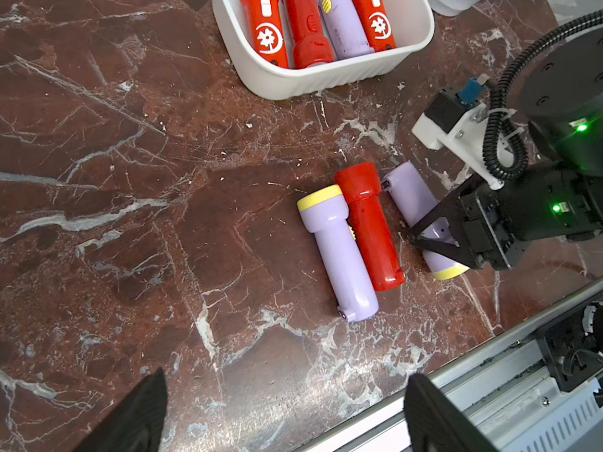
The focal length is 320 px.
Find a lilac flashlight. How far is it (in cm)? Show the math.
Pixel: (323, 206)
Edges: (316, 191), (367, 317)
Span in pixels = sqrt((367 - 316)**2 + (317 - 191)**2) = 136 px
Physical span ~ 12.0 cm
Depth = focal length * physical span / span in pixels = 320 * 12.0 / 136 = 28.2 cm
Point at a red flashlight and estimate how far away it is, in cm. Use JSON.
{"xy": [358, 180], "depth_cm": 32.6}
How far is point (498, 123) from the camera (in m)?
0.246
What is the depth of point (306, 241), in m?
0.333
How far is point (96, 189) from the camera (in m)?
0.284
